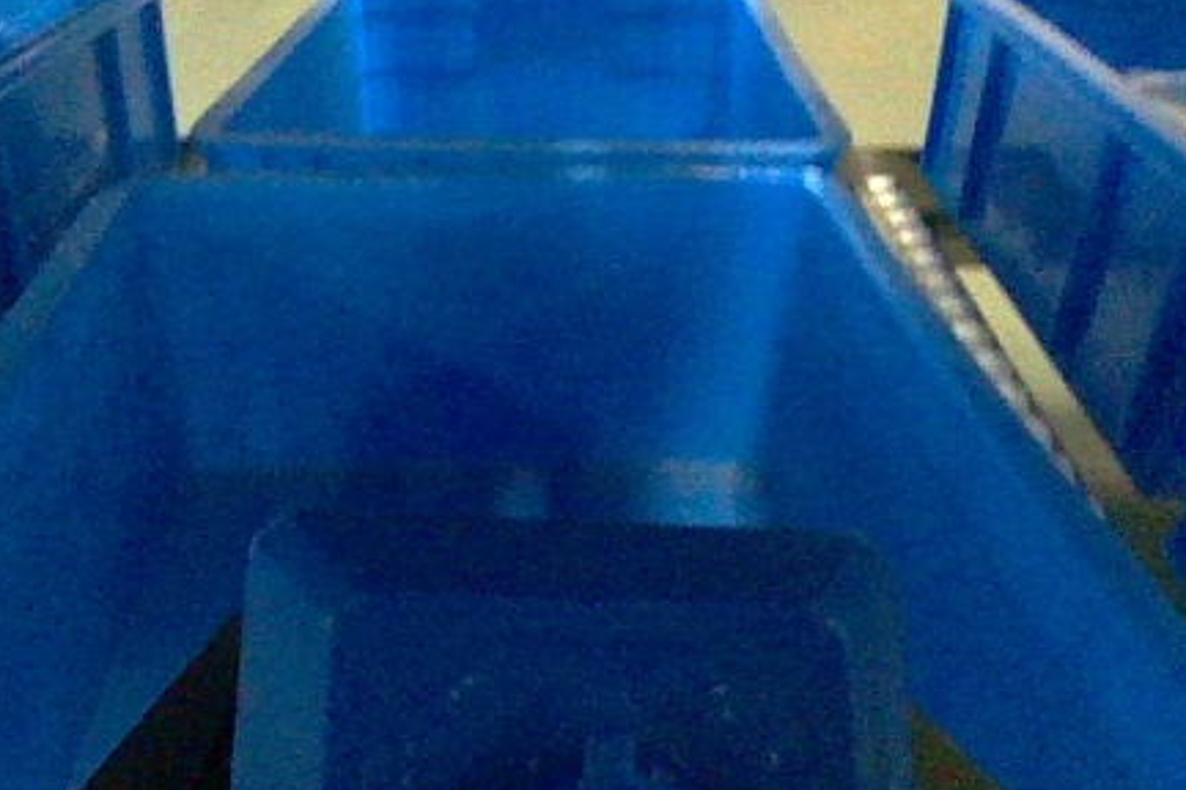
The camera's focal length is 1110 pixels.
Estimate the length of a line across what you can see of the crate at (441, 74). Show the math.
Actual size ≈ 32.2 cm
Endpoints: (241, 78), (801, 67)
Size in pixels = √((801 − 241)² + (78 − 67)²) = 560 px
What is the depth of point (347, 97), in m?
0.857
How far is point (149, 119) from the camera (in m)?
0.879
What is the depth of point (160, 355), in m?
0.511
